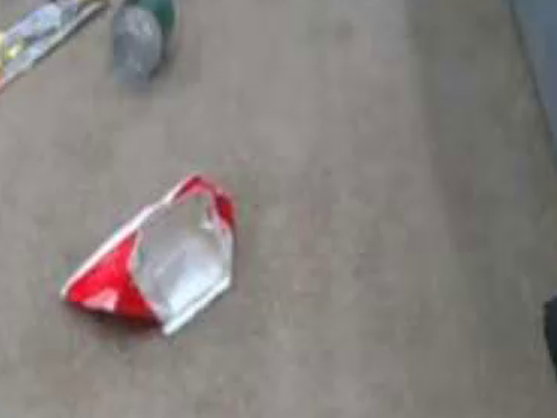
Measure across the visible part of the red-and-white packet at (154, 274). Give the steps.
Actual span ≈ 13.9 cm
Edge pixels: (106, 315), (234, 208)
Span in pixels = √((234 − 106)² + (315 − 208)²) = 167 px
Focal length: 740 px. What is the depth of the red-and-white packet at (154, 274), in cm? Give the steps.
Distance from the camera = focal length × actual span ÷ span in pixels = 740 × 13.9 ÷ 167 = 61.6 cm
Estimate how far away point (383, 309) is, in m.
0.614
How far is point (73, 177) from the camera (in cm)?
73.5
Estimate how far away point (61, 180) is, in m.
0.734
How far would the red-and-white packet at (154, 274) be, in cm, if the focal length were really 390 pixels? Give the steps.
Distance from the camera = focal length × actual span ÷ span in pixels = 390 × 13.9 ÷ 167 = 32.5 cm
